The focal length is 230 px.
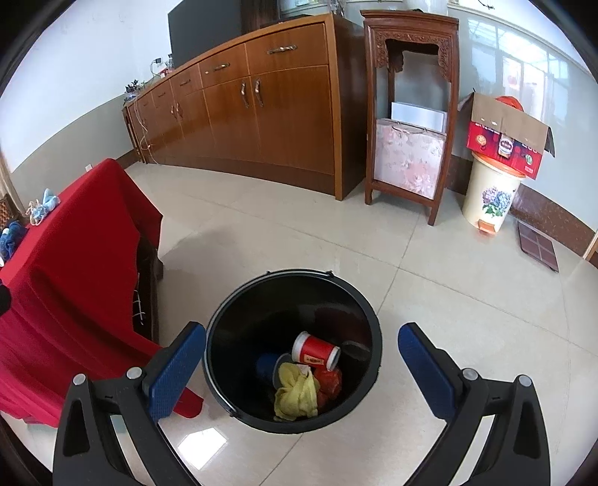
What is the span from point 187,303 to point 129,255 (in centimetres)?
24.2

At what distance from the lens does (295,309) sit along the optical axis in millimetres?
414

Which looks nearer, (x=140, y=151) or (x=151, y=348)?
(x=151, y=348)

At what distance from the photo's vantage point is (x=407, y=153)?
683mm

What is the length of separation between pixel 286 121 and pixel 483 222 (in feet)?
2.977

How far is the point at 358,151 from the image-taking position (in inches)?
35.29

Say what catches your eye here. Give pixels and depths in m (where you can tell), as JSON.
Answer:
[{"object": "yellow cloth", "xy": [295, 393], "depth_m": 0.337}, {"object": "long wooden sideboard", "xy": [262, 108], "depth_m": 0.828}, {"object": "red paper cup", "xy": [316, 351], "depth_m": 0.410}, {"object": "red carton", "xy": [505, 142]}, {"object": "carved wooden stand", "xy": [411, 112], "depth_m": 0.688}, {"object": "black round bucket", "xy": [368, 318], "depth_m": 0.293}]

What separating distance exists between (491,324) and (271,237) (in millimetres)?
781

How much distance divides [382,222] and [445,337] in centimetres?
47.7

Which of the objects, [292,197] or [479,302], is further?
[292,197]

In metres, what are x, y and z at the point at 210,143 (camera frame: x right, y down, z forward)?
(-0.536, -0.684, 1.166)

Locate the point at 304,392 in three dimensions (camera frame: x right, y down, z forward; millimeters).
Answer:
(5, 222, 334)

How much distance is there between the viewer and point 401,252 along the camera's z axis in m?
0.699

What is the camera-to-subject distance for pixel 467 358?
423mm

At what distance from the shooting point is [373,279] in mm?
637

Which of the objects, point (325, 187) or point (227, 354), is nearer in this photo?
point (227, 354)

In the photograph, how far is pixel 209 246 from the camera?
0.813m

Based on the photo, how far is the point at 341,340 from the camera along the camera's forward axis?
1.375 ft
